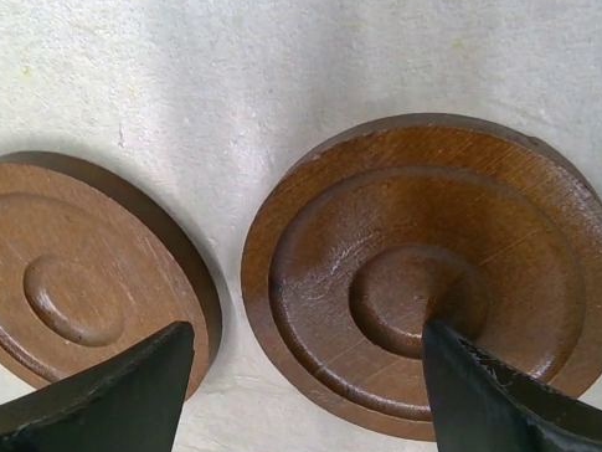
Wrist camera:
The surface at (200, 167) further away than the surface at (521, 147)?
Yes
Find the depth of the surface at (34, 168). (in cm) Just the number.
15.1
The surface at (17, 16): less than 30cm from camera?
Yes
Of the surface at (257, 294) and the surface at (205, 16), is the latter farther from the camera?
No
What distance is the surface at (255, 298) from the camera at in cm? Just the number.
15.3
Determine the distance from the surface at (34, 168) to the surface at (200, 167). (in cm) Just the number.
5.1
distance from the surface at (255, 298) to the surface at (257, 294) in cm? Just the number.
0.2
